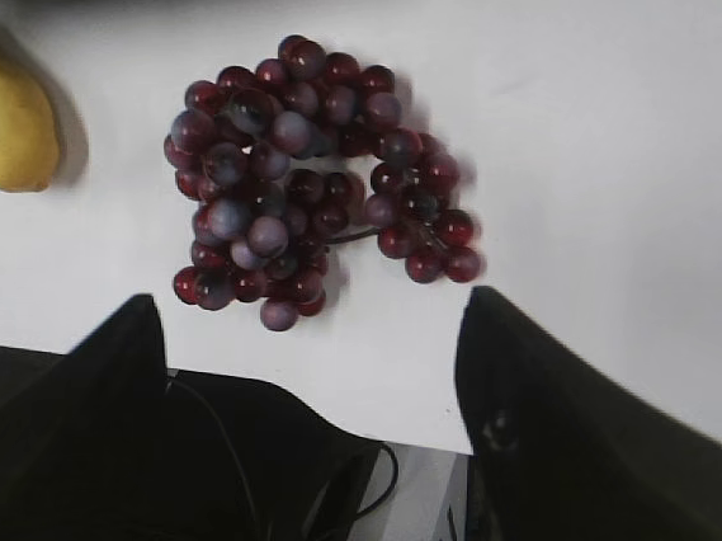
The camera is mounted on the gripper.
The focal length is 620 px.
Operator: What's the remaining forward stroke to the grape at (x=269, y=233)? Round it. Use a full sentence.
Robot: For the fingertips to be even with the grape at (x=269, y=233), the arm must advance 5 in.
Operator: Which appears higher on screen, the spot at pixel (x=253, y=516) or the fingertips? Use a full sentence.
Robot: In the frame, the fingertips appear higher than the spot at pixel (x=253, y=516).
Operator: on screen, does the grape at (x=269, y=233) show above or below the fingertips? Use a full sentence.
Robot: The grape at (x=269, y=233) appears above the fingertips in the 2D image.
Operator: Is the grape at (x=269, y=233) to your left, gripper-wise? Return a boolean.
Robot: true
